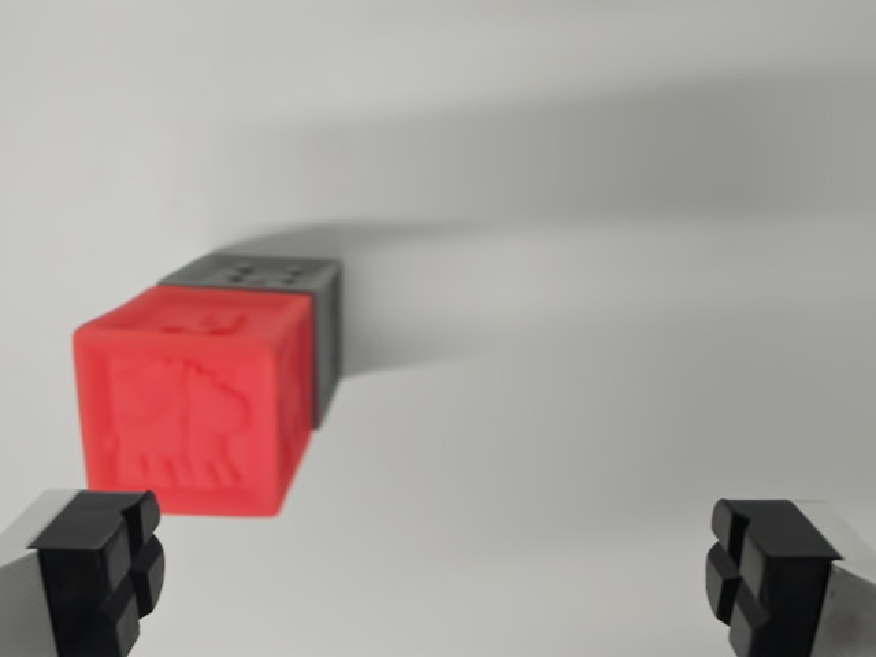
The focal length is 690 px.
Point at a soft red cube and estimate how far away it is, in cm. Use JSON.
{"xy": [196, 375], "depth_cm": 19.1}
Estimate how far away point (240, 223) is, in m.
0.282
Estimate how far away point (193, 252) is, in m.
0.286
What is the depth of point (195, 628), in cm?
33.8
